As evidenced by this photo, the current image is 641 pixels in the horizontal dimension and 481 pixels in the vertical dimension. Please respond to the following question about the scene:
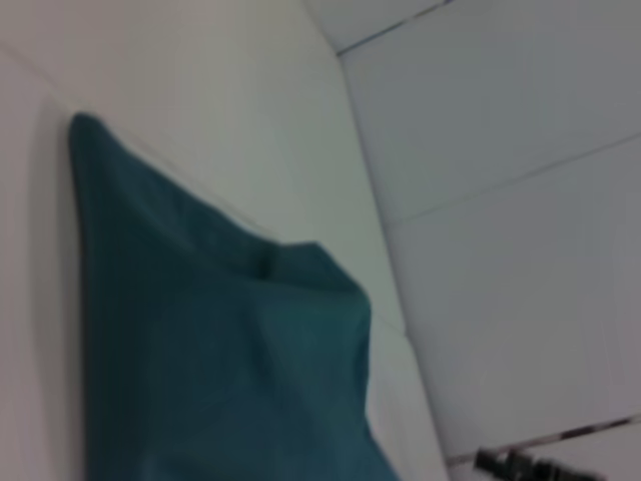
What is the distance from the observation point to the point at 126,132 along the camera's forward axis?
0.40 metres

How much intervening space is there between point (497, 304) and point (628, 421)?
212 mm

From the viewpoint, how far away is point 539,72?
0.93 meters

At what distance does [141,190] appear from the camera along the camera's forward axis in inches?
14.83

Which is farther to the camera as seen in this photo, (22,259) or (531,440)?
(531,440)

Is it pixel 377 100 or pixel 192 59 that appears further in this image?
pixel 377 100

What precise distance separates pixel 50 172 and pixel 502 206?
70.2cm

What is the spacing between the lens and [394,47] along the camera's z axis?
1.07 m

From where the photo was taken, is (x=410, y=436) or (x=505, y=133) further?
(x=505, y=133)

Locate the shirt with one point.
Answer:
(200, 352)

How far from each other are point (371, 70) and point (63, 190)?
2.739 feet

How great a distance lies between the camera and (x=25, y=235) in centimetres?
29.1

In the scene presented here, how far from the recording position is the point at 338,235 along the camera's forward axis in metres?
0.75

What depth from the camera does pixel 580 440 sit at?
2.506 feet

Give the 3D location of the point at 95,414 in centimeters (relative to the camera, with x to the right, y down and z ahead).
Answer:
(-10.4, 8.2, 29.5)

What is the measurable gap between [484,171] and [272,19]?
0.38 m

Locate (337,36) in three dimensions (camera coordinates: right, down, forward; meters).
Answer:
(0.041, -0.368, 1.086)

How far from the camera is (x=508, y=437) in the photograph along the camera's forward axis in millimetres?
804
